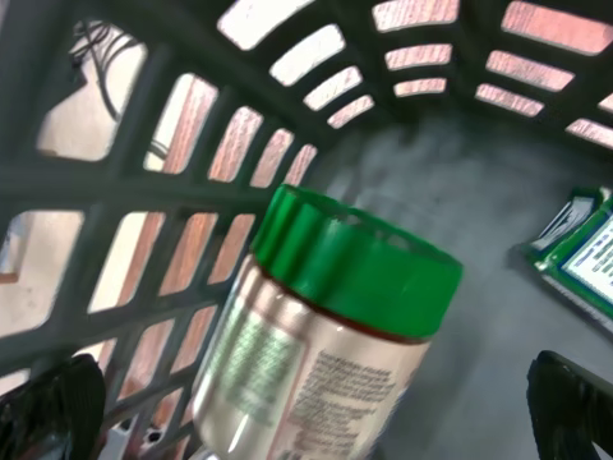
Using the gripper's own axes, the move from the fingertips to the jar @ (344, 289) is 0.8 centimetres to the right, 1.2 centimetres up and 1.9 centimetres forward.
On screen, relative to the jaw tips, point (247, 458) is lower.
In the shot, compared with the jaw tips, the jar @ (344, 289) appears higher.
